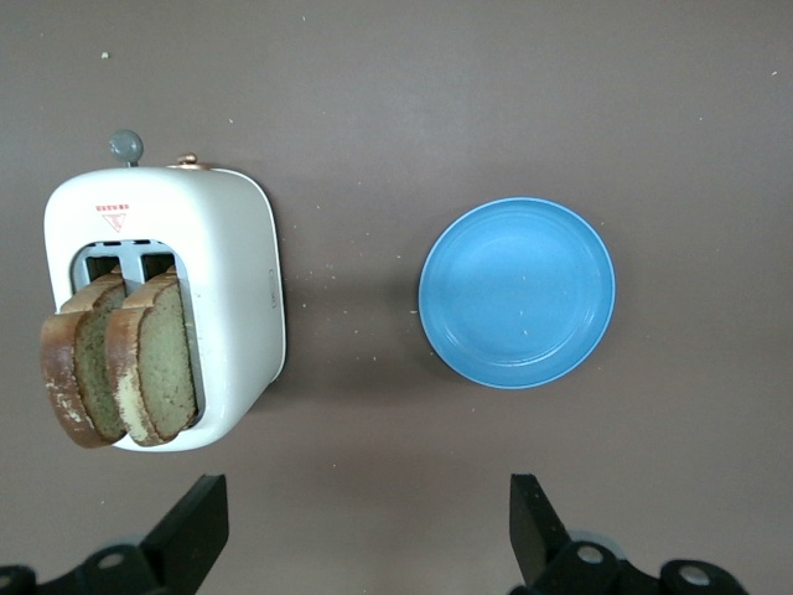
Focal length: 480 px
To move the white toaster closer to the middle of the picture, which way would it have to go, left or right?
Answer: right
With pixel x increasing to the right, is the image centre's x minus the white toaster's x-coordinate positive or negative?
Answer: positive
